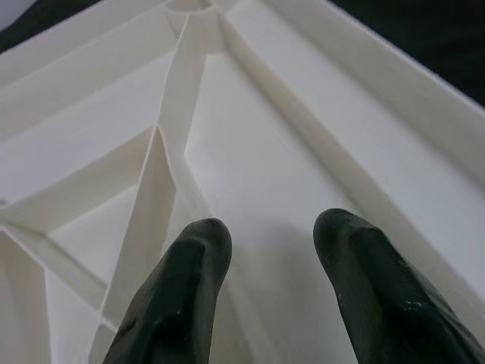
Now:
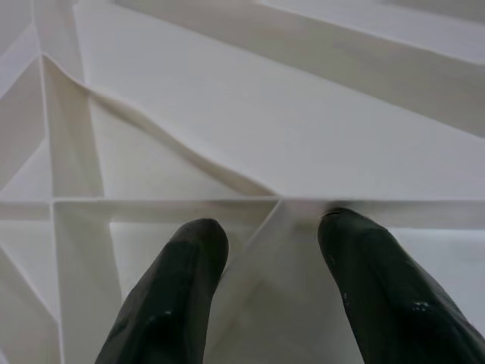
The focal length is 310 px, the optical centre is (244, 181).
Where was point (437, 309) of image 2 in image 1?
on the gripper
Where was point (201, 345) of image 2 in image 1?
on the gripper
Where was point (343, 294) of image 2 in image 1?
on the gripper
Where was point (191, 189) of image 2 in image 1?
hidden
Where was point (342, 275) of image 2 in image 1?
on the gripper
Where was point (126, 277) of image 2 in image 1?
hidden
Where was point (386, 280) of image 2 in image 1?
on the gripper
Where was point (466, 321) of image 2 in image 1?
on the gripper
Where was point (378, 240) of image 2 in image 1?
on the gripper
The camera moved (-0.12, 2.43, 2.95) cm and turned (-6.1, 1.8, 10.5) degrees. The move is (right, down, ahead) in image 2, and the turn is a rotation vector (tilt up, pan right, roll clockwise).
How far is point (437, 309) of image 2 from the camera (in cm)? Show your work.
In image 1: it moves with the camera, so can't triangulate
Depth ≈ 5.9 cm
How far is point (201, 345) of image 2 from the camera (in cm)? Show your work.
In image 1: it moves with the camera, so can't triangulate
Depth ≈ 7.2 cm
